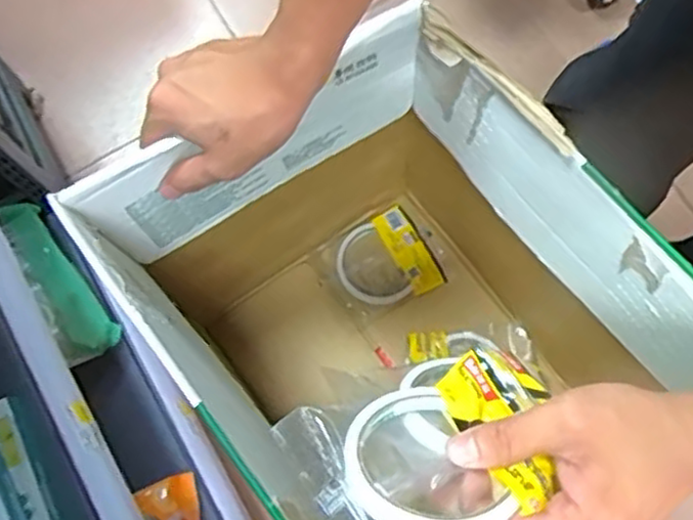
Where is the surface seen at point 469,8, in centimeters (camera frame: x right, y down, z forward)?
(24.8, -50.7, 143.9)

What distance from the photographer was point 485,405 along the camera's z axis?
1.247ft

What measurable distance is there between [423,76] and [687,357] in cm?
27.9

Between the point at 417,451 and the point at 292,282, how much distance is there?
17.82 inches

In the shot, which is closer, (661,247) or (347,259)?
(661,247)

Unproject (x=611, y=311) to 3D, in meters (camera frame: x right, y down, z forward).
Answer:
(0.195, 0.038, 0.520)

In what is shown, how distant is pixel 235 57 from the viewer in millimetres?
437

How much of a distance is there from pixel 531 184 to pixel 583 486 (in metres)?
0.236

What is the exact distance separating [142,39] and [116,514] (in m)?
1.213

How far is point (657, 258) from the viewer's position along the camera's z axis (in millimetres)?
436

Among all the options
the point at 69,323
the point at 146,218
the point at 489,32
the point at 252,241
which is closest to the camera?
the point at 146,218

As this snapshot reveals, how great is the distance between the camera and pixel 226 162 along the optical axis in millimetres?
457

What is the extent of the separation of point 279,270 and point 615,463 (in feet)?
1.704

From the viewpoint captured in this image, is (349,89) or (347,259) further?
(347,259)

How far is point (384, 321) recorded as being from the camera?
0.760 metres

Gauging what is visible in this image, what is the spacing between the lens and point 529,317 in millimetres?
748

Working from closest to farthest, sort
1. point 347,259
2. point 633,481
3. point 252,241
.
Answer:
point 633,481 → point 252,241 → point 347,259

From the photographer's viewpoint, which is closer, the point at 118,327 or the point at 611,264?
the point at 611,264

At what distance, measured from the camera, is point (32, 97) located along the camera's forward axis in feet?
4.777

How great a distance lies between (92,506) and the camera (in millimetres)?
738

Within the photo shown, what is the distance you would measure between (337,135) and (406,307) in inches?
9.85

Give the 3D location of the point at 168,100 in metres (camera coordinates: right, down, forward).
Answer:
(-0.109, -0.098, 0.448)

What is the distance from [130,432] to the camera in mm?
1076
